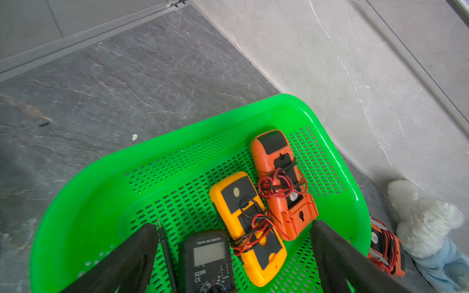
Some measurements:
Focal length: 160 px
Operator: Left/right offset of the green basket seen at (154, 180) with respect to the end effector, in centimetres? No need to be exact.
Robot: About 10 cm to the left, I think.
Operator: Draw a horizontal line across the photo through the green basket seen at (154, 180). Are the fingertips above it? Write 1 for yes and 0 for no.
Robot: 0.
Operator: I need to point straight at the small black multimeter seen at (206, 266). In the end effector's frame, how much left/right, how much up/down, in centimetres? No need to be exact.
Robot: You'd move 3 cm to the left and 12 cm down.
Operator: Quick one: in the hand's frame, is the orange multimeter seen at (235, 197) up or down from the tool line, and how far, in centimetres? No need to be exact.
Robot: The up/down offset of the orange multimeter seen at (235, 197) from the tool axis, in the gripper's frame, is 9 cm down.
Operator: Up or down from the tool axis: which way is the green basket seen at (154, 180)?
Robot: To aim directly at the green basket seen at (154, 180), the end effector must shift, in its own frame, down.
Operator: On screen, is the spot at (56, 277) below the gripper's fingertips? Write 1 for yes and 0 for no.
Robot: 1.
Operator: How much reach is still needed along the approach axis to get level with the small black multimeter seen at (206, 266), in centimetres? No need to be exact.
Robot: Looks like 5 cm.
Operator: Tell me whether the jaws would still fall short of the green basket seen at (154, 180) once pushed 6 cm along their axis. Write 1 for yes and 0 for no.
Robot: 1
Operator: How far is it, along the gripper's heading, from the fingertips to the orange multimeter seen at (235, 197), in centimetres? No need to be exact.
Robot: It's 12 cm.
